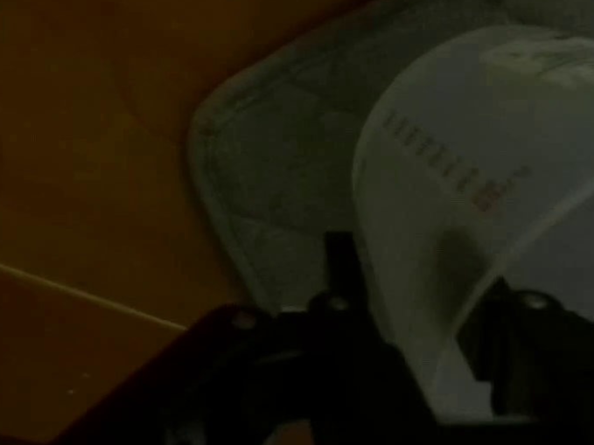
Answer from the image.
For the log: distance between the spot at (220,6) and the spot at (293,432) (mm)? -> Close to 238 millimeters.
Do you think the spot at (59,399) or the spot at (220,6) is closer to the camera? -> The spot at (220,6) is closer.
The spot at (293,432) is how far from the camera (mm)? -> 357 millimeters or so.
